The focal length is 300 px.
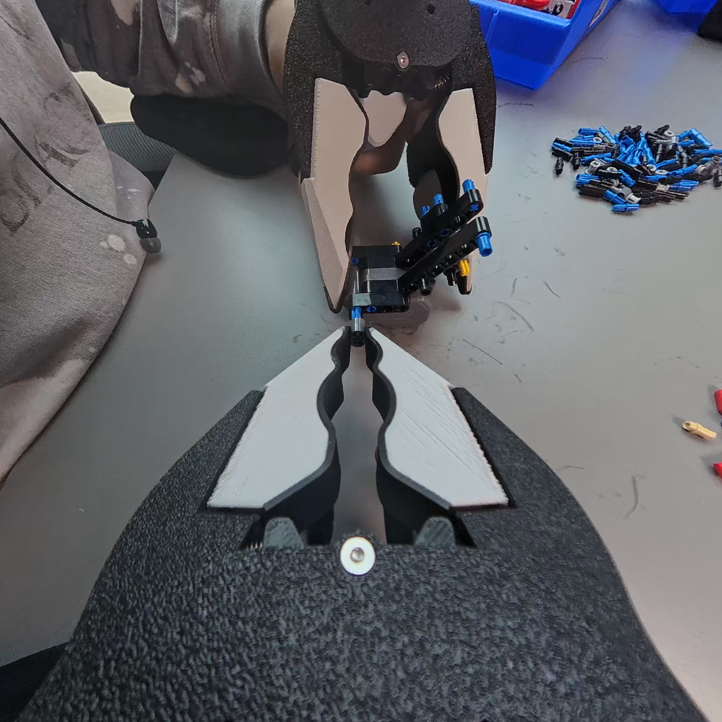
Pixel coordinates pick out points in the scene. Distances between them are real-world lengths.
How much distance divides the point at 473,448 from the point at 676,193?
0.304 meters

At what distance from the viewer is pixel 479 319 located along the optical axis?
194mm

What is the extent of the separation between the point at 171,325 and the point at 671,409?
299mm

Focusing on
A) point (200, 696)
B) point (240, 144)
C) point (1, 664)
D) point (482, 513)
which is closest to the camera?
point (200, 696)

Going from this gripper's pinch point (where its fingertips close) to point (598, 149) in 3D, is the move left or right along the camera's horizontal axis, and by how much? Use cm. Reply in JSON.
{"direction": "right", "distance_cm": 19.9}

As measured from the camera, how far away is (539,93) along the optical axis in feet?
0.975

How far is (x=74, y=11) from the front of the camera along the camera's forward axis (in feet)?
0.755

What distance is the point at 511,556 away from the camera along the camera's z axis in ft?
0.181

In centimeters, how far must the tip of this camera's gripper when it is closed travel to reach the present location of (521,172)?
21.8

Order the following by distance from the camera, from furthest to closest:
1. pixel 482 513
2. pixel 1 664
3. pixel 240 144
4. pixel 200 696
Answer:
pixel 240 144 > pixel 1 664 > pixel 482 513 > pixel 200 696

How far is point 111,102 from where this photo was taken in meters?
0.344

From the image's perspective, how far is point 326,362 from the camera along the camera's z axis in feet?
0.354

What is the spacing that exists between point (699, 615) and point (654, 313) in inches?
6.27

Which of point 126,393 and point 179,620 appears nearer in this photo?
point 179,620

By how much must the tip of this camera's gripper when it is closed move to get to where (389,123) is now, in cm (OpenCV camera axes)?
(1.7, -12.4, 2.4)

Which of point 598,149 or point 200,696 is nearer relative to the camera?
point 200,696

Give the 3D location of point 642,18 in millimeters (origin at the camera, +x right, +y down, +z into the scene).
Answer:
(333, -405, 359)

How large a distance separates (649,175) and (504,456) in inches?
11.78

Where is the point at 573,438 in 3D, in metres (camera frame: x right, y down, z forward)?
(0.114, 0.042, 0.163)

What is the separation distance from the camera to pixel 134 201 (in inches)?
8.83

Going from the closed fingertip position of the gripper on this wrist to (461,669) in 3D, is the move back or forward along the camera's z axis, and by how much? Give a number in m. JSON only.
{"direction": "back", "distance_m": 0.112}

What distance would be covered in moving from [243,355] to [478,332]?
0.146 metres

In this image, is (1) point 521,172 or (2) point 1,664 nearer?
(2) point 1,664

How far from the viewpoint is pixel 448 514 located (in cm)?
6.3

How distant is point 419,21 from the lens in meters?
0.137

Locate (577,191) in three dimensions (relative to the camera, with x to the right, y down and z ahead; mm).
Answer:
(172, -135, 241)

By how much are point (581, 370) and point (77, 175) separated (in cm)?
33.1
